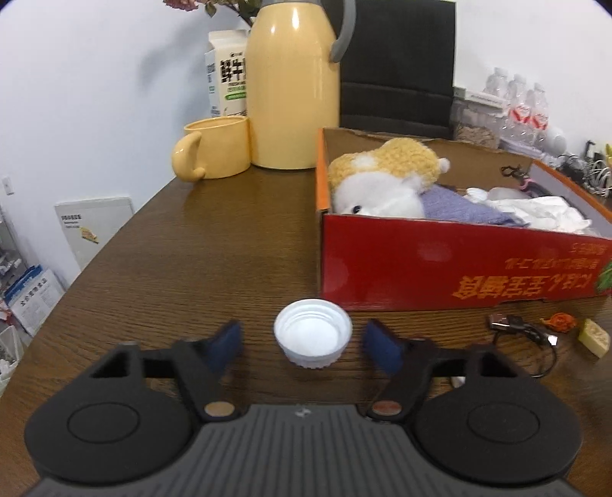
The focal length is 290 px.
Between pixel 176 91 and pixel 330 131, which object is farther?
pixel 176 91

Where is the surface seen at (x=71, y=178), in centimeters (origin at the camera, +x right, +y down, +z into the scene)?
(-78.6, -26.1, 70.1)

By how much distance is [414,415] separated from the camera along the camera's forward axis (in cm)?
5.9

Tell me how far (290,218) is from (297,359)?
0.550 feet

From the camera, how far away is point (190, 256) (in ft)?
0.771

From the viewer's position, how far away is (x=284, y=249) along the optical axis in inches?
9.46

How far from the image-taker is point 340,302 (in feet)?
0.576

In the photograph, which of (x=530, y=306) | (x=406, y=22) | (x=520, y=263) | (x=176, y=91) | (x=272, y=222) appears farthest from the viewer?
(x=176, y=91)

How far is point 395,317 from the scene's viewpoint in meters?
0.176

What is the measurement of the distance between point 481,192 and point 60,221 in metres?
1.270

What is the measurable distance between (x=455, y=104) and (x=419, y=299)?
0.458 meters

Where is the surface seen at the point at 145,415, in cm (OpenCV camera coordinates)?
(-3.6, 3.7, 5.0)

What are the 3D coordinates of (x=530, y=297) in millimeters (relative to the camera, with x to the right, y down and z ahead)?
(174, 32, 168)

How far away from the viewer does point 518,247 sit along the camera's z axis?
139 mm

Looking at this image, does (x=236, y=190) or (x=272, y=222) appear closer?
(x=272, y=222)

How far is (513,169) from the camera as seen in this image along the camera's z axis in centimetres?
27.3

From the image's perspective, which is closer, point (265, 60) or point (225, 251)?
point (225, 251)

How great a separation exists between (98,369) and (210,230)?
21.1cm

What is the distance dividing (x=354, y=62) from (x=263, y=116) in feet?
0.723

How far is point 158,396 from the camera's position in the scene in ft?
0.191

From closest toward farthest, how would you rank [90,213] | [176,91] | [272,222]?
[272,222] → [176,91] → [90,213]

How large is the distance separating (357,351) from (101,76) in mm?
876

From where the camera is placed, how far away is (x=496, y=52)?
0.424 meters
